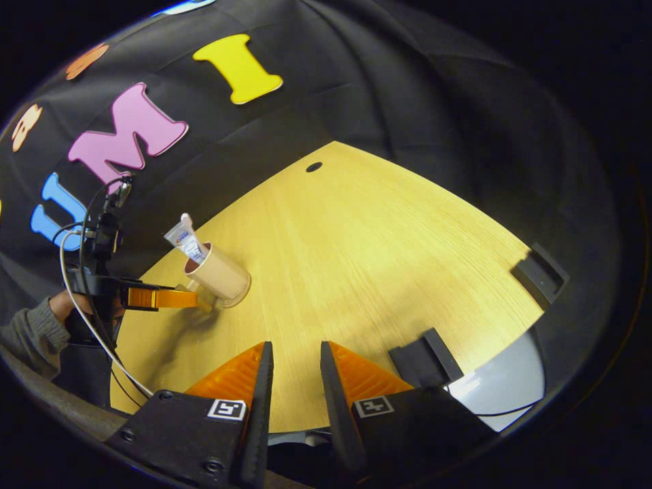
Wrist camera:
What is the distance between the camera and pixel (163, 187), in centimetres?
54.6 centimetres
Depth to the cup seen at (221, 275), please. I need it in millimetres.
333 millimetres
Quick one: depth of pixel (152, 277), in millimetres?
651 millimetres
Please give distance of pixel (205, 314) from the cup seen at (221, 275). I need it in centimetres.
12.8 centimetres
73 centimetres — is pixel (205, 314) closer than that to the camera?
yep
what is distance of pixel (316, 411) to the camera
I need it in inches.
6.6 inches
